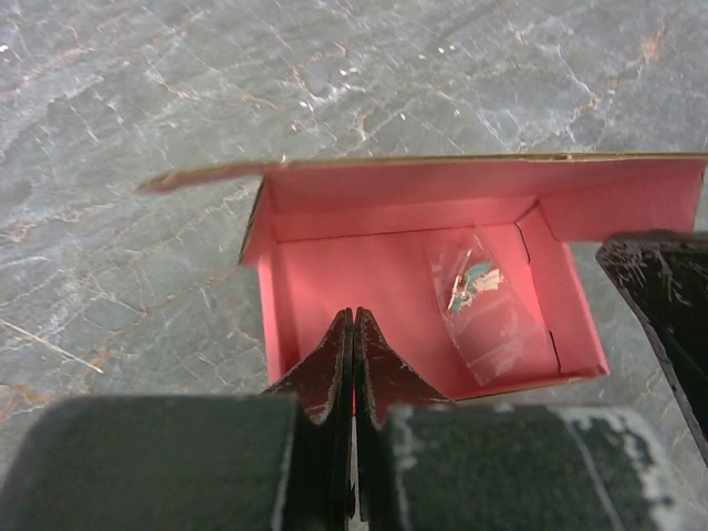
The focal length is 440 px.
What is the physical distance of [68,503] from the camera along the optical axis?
0.029 m

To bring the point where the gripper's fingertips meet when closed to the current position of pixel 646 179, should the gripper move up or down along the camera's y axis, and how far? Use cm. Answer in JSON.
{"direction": "up", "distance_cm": 4.6}

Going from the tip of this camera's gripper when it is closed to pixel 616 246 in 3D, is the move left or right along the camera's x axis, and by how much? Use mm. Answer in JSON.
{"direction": "right", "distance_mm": 87}

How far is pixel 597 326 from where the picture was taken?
198 millimetres

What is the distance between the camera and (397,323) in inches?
7.39

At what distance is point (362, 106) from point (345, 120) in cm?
1.3

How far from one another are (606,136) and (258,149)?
0.622 ft

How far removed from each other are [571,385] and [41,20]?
326mm

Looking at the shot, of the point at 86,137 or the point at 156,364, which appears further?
the point at 86,137

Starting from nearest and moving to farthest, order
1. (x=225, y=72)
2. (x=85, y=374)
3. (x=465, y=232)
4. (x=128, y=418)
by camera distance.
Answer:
(x=128, y=418) → (x=85, y=374) → (x=465, y=232) → (x=225, y=72)

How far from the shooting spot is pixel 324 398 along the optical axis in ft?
0.257

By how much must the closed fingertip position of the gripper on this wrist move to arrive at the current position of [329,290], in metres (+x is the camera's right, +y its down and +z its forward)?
(-0.011, -0.009, 0.039)

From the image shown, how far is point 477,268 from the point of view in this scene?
0.655 ft

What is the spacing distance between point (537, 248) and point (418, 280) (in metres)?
0.057

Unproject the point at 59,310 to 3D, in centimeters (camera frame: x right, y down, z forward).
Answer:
(-12.6, 1.8, 18.0)

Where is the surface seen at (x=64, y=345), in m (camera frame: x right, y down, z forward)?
(-0.121, 0.032, 0.175)

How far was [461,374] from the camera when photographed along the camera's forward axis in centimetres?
18.5

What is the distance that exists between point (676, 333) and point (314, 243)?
13.6 cm

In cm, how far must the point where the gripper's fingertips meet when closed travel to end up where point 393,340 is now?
4.1

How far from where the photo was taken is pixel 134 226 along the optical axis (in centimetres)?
19.6

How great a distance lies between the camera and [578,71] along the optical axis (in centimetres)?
25.5

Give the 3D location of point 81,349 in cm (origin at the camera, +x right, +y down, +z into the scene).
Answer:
(-11.4, 3.4, 17.5)

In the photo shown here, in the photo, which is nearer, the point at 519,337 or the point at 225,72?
the point at 519,337

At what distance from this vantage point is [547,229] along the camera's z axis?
193 mm

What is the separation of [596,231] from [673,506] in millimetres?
151

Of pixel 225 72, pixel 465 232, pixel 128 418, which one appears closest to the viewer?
pixel 128 418

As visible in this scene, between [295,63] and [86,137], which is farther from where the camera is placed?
[295,63]
